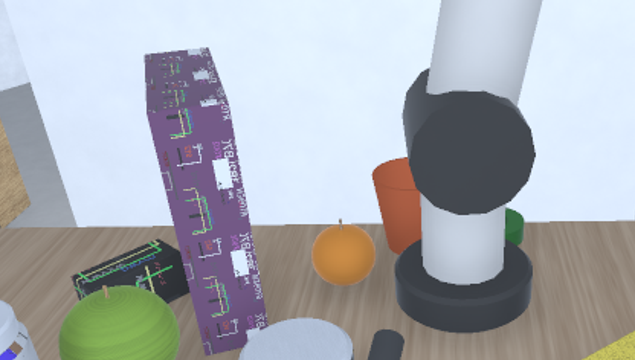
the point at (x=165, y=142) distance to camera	49.6 centimetres
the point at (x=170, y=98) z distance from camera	51.1 centimetres
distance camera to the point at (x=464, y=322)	54.9 centimetres
